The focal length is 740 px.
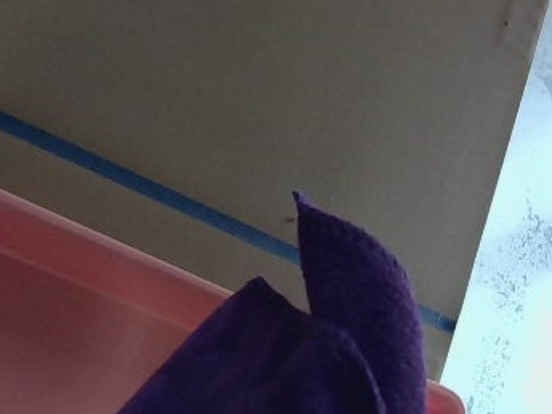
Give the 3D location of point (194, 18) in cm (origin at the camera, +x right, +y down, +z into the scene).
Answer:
(-4.9, -11.5, 46.6)

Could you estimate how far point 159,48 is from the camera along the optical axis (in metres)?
0.454

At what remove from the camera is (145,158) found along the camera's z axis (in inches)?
17.33

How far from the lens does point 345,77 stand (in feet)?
1.655

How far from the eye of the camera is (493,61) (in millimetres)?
559

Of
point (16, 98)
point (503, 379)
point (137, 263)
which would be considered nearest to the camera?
point (137, 263)

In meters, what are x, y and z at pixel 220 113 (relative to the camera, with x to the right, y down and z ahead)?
(-0.034, -0.057, 0.464)

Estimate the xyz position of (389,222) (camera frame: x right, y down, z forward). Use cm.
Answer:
(7.7, 1.0, 50.1)

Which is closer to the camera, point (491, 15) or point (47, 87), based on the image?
point (47, 87)

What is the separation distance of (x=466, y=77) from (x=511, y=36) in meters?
0.058

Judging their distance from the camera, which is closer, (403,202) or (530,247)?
(403,202)

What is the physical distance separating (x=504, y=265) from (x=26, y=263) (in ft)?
4.438

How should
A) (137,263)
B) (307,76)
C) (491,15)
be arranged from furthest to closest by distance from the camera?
(491,15) > (307,76) > (137,263)

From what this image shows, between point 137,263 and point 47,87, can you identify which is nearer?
point 137,263

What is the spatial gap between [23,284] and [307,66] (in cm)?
22.5

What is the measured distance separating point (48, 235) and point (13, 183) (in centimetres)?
8.6

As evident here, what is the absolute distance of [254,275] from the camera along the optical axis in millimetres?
456

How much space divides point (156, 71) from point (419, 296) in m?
0.226

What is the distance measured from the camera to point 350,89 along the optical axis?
0.504 meters

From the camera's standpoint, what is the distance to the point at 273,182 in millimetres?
471

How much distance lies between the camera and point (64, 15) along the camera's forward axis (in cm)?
43.4

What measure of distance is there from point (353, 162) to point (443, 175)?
0.073 meters

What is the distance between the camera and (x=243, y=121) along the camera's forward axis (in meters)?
0.469
